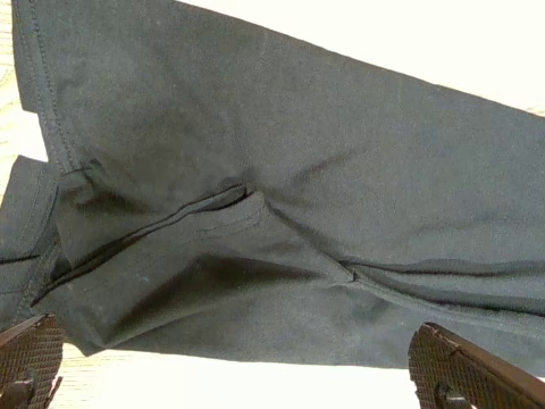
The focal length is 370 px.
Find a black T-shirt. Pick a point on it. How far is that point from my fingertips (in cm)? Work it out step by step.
Where the fingertips would meet: pixel (235, 336), depth ≈ 9.5 cm
Black T-shirt: pixel (288, 202), depth ≈ 24.6 cm
Forward = object depth - fingertip depth = 24.6 - 9.5 = 15.1 cm
Right of the fingertips ≈ 3.4 cm
Down from the fingertips ≈ -3.5 cm
Distance = √(forward² + right² + down²) = √(15.1² + 3.4² + (-3.5)²) = 15.9 cm
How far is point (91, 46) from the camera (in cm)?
22.3
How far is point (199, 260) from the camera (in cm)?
25.1
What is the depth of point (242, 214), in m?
0.246
